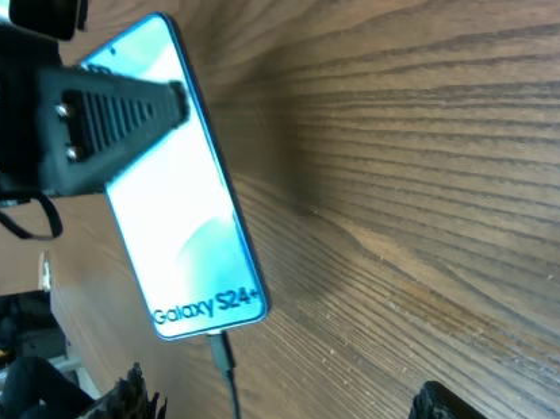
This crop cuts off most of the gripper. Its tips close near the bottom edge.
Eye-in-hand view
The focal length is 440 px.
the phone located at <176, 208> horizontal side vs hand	left
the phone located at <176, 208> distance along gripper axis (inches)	5.3
